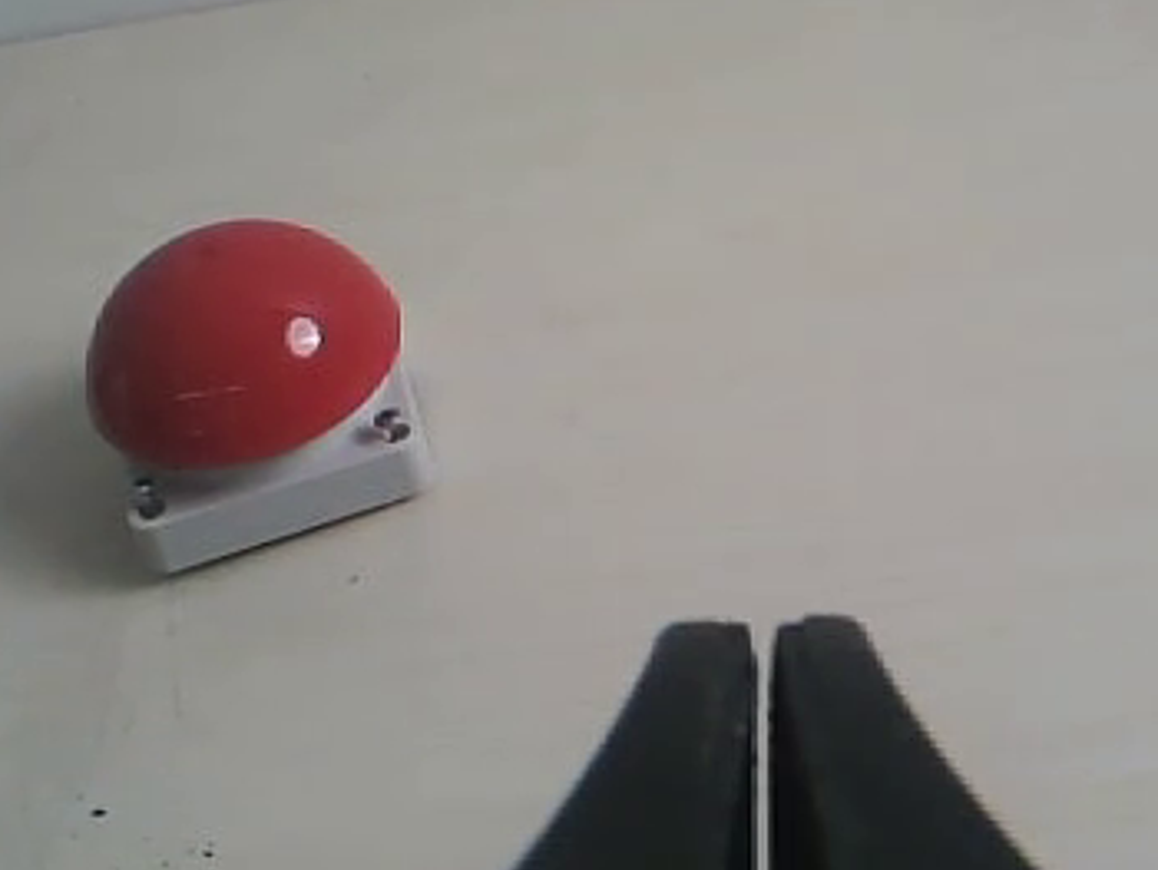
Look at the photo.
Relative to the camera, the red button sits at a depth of 0.444 m.
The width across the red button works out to 0.083 m.
